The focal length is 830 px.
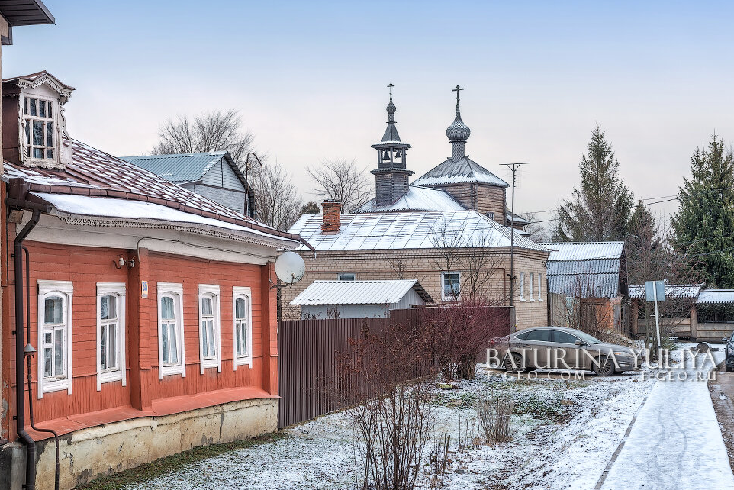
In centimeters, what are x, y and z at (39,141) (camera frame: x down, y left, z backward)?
(-126, 401, -1029)

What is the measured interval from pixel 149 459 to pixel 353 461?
2781mm

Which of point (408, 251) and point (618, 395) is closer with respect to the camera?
point (618, 395)

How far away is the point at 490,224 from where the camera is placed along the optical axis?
120ft

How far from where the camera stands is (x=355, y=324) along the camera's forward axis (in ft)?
58.6

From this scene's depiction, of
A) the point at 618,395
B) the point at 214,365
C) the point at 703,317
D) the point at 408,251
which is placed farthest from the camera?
the point at 703,317

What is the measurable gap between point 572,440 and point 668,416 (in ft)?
10.1

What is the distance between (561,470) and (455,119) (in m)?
63.0

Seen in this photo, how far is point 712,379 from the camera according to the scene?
920 inches

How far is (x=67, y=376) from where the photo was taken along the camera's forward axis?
31.7 ft

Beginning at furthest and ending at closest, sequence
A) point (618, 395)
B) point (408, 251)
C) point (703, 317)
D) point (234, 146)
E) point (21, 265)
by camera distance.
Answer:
point (234, 146), point (703, 317), point (408, 251), point (618, 395), point (21, 265)

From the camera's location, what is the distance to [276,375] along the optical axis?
1443cm

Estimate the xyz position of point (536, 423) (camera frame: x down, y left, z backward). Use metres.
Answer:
(3.50, -3.32, -16.07)

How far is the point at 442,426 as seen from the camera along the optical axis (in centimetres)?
1510

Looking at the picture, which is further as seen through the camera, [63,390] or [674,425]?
[674,425]

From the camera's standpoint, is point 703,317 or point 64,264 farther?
point 703,317

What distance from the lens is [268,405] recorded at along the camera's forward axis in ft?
45.9

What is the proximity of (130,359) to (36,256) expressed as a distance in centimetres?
225

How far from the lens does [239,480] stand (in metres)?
10.3

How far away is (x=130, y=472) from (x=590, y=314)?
24.3m

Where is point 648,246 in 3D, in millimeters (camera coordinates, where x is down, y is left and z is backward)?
(107, -15890, -46380)

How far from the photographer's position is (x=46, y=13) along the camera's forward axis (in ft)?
30.0

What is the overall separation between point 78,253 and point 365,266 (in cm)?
2593
